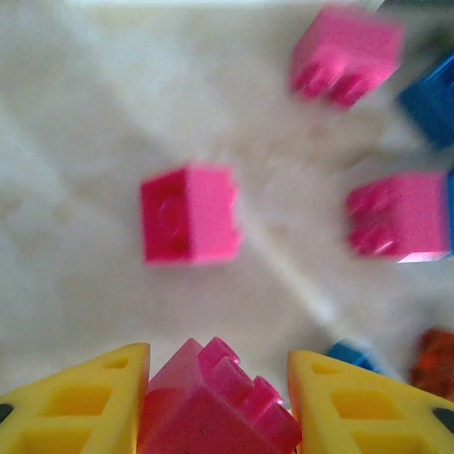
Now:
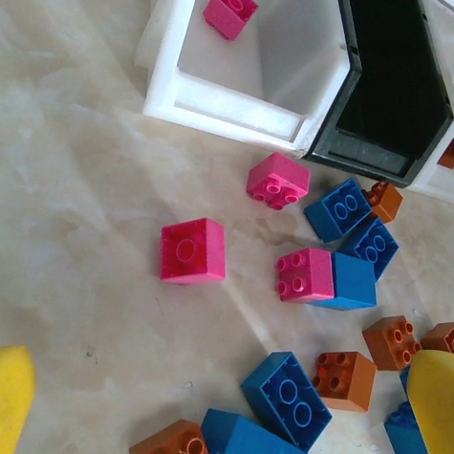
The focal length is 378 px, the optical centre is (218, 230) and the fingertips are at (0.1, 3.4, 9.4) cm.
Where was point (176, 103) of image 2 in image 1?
out of view
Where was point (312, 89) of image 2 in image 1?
out of view
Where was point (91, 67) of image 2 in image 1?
out of view
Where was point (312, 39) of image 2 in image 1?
out of view
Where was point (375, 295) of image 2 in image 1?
out of view
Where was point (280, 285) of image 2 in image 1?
[354, 234]
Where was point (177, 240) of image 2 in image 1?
[158, 204]
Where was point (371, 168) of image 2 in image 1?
out of view
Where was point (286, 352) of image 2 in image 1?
[357, 347]
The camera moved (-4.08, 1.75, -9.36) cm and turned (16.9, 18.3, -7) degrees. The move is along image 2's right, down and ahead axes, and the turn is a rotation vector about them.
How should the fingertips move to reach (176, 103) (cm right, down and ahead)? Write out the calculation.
Same point in image 1: out of view, so can't triangulate
Depth ≈ 21.9 cm
Right of the camera = (x - centre x) × depth / focal length = (176 - 218) × 21.9 / 378 = -2.4 cm
Down from the camera = (y - centre y) × depth / focal length = (103 - 230) × 21.9 / 378 = -7.4 cm
From the fingertips = (right, down, depth) - fingertips = (-2.4, -7.4, 21.9) - (0.1, 3.4, 9.4) = (-2.5, -10.8, 12.5) cm
If I closed now, would that point be between the fingertips? no
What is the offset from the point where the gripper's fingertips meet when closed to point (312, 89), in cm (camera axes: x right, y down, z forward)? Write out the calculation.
Same point in image 1: out of view, so can't triangulate
Depth ≈ 25.8 cm
Right of the camera = (x - centre x) × depth / focal length = (312 - 218) × 25.8 / 378 = 6.4 cm
Down from the camera = (y - centre y) × depth / focal length = (89 - 230) × 25.8 / 378 = -9.6 cm
From the fingertips = (right, down, depth) - fingertips = (6.4, -9.6, 25.8) - (0.1, 3.4, 9.4) = (6.3, -13.0, 16.4) cm
If I closed now, would that point be between the fingertips? no
